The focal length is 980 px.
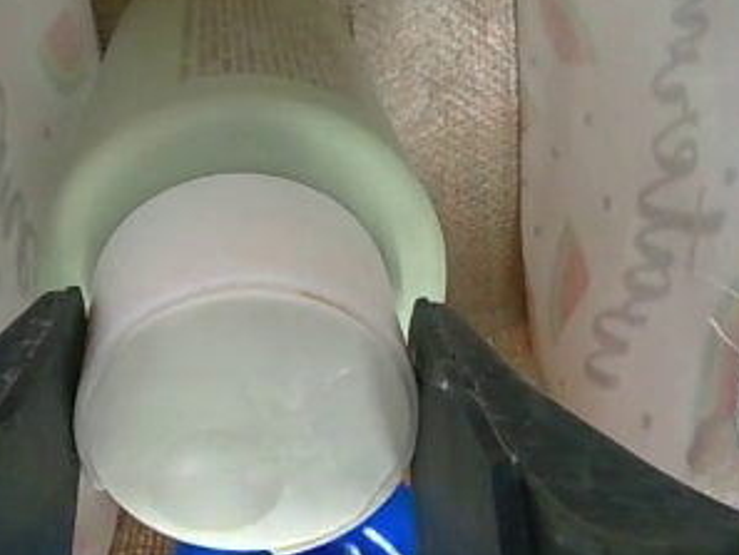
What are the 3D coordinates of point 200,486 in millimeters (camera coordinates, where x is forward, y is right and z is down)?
(134, -23, 29)

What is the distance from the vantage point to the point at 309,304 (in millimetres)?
128

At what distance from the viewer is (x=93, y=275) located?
147mm

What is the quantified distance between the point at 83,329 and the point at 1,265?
0.069 m

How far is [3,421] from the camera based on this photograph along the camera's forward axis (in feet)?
0.299

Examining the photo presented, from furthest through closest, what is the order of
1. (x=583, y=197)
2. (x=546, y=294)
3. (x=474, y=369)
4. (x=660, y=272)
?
(x=546, y=294), (x=583, y=197), (x=660, y=272), (x=474, y=369)

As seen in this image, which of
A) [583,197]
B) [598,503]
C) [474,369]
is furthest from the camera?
[583,197]

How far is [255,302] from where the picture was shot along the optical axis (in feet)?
0.413

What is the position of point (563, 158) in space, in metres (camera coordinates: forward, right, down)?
(0.259, 0.050, -0.031)

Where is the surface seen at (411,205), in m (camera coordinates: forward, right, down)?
(0.165, 0.007, -0.012)

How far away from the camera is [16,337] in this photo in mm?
119

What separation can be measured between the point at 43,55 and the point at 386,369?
0.444 ft

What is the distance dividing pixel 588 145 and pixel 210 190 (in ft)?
0.409

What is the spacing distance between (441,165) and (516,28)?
0.045 m

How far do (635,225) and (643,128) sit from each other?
0.022m

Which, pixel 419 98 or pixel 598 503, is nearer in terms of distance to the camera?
pixel 598 503

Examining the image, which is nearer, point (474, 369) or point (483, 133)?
point (474, 369)

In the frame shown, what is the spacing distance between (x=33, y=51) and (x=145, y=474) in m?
0.122

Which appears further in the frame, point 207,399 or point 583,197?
point 583,197

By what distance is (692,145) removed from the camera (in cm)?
19.7

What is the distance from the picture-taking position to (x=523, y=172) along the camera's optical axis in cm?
28.5

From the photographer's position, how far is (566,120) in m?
0.253

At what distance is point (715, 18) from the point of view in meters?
0.179
